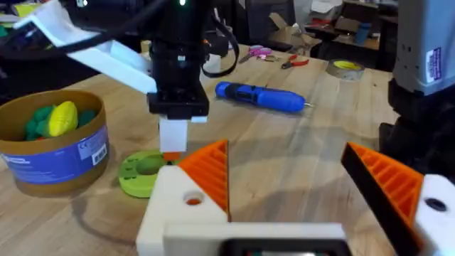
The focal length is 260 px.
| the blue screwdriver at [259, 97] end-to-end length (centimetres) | 20.4 |
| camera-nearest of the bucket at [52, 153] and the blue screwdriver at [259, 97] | bucket |
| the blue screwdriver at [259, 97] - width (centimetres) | 4.4 |
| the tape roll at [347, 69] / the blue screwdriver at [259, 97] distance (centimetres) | 35.8 |
